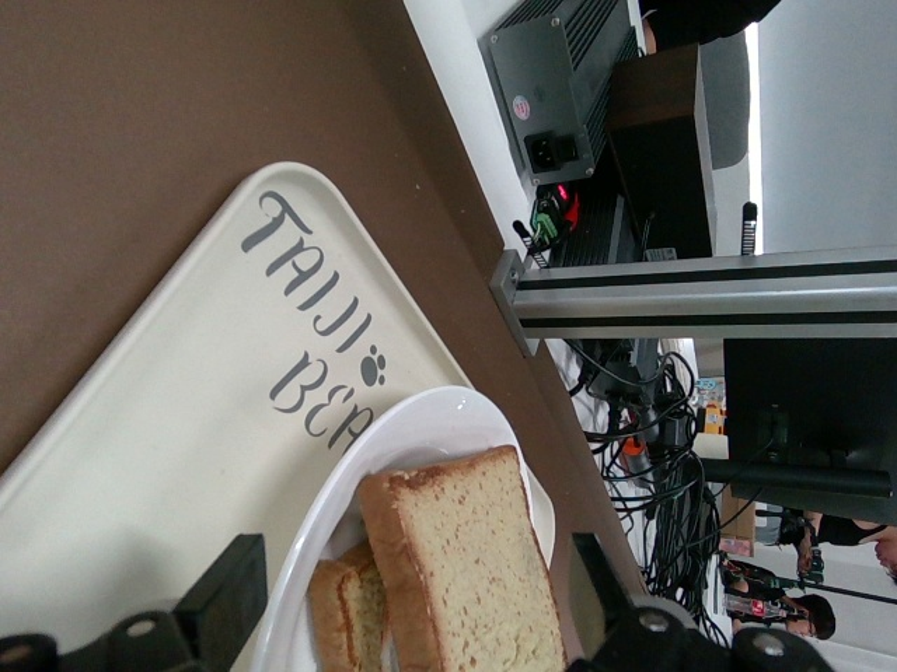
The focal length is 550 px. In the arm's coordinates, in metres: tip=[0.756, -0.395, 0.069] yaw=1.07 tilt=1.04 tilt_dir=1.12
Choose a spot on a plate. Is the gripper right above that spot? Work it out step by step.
Plate: pixel (446, 423)
Going straight down, the gripper lands at: (255, 507)
Offset right in the picture ≈ 0.092 m
Offset up in the picture ≈ 0.018 m
Picture right, in the arm's axes = (cos(yaw), sin(yaw)) = (cos(1.07), sin(1.07)) = (0.480, 0.877)
Picture up, in the arm's axes = (-sin(yaw), cos(yaw)) = (-0.877, 0.480)
Move = offset right × picture right + offset up × picture up = 0.092 × (0.480, 0.877) + 0.018 × (-0.877, 0.480) = (0.028, 0.089) m
Goal = tip + move = (0.756, -0.395) + (0.028, 0.089) = (0.784, -0.306) m
Length of the move = √(0.028² + 0.089²) = 0.093 m
Lined up (within 0.02 m)? 0.093 ≥ 0.02, so no
